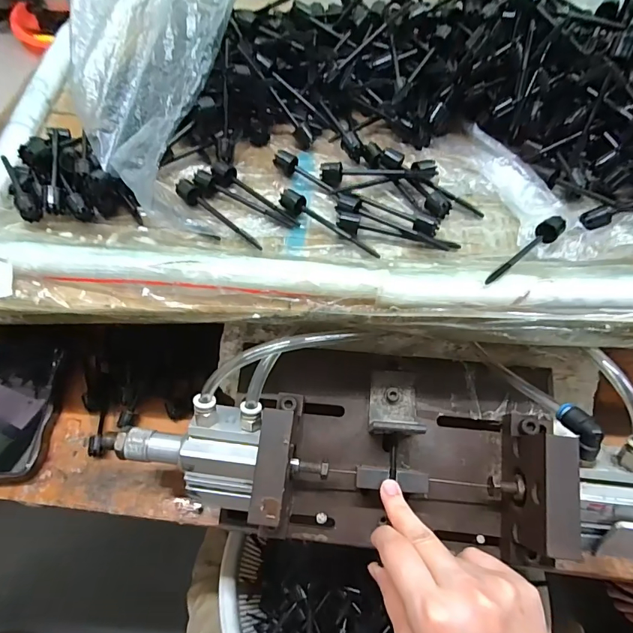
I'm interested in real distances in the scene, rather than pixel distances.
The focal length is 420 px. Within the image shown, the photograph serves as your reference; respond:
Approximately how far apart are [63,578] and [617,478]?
1357 millimetres

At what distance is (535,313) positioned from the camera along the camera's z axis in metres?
0.267

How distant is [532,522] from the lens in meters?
0.259

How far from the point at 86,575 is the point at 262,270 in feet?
4.253

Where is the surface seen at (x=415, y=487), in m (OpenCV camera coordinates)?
(0.068, 0.119, 0.282)

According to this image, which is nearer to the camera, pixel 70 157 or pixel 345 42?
pixel 70 157

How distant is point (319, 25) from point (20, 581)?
1.375 metres

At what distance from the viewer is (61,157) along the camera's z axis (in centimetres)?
31.9

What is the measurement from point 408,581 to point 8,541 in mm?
1279

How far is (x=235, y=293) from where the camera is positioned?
27.5cm

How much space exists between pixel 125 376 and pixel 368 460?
236mm

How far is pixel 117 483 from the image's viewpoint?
0.345 meters

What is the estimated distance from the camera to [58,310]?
0.928 ft

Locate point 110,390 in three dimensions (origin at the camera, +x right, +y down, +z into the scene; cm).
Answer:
(-19.3, 7.1, 39.0)

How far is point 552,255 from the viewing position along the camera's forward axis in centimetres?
29.6

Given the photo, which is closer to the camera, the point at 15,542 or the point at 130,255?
the point at 130,255

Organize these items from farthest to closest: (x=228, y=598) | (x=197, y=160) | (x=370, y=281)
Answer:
(x=228, y=598) → (x=197, y=160) → (x=370, y=281)

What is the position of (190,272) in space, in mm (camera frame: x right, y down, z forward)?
(-81, -26, 277)

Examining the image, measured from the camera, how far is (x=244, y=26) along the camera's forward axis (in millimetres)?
373

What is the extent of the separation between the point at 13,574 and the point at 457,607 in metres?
1.308

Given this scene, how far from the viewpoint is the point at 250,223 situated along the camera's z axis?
1.051 feet

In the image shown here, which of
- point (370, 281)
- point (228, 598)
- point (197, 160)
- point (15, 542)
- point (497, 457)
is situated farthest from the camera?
point (15, 542)

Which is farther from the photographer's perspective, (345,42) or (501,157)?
(345,42)
